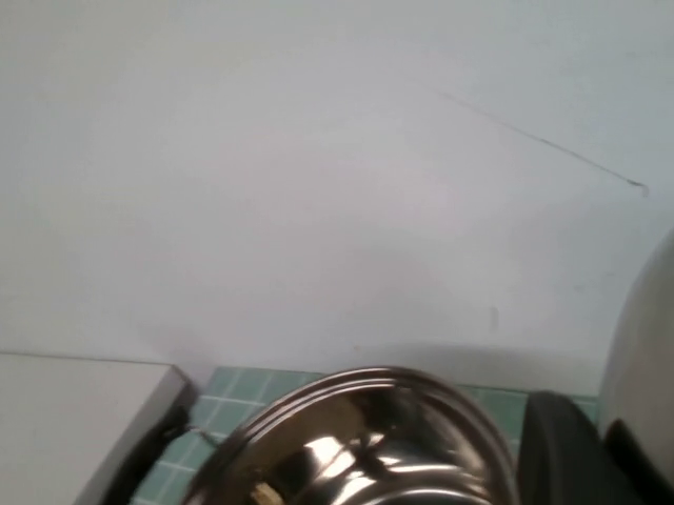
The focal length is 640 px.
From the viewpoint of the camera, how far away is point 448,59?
1.147ft

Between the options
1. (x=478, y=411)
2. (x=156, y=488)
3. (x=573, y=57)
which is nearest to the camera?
(x=573, y=57)

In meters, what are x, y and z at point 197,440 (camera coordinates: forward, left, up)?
(0.669, 0.143, -0.182)

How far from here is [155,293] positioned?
674 millimetres

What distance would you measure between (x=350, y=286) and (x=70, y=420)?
474mm

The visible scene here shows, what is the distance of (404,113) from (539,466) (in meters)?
0.311

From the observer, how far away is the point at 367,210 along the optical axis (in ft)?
1.510

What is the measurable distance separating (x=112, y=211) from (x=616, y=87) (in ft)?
1.461

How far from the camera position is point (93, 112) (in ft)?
1.661

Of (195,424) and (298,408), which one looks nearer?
(298,408)

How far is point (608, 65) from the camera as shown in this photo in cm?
31.4

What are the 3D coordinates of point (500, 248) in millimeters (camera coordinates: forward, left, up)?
(433, -112, 12)

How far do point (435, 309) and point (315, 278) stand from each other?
10.6cm

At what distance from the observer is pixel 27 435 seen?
2.712ft

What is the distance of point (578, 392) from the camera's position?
50.8 cm

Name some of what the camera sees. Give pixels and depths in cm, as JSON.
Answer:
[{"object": "lid", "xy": [411, 442], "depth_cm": 45.5}]

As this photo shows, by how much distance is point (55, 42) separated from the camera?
469 mm

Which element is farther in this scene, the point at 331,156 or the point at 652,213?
the point at 331,156
